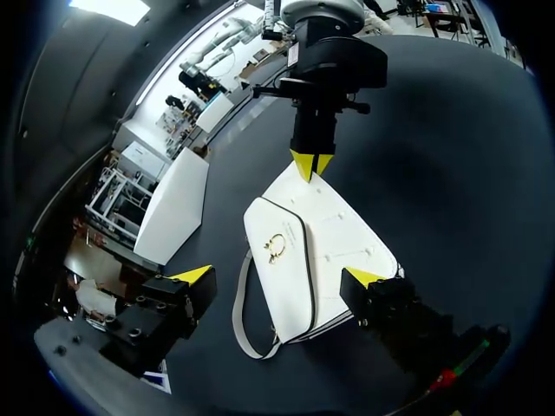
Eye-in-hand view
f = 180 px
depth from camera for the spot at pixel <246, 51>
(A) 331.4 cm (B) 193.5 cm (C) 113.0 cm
A
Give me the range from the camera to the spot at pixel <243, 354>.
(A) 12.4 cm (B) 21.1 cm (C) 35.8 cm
B
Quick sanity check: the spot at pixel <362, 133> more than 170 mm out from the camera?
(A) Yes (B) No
A
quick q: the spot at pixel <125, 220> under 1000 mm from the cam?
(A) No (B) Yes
A
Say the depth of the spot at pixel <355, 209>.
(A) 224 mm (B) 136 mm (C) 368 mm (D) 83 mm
A
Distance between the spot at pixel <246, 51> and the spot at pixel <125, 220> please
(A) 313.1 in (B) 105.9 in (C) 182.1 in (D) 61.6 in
C
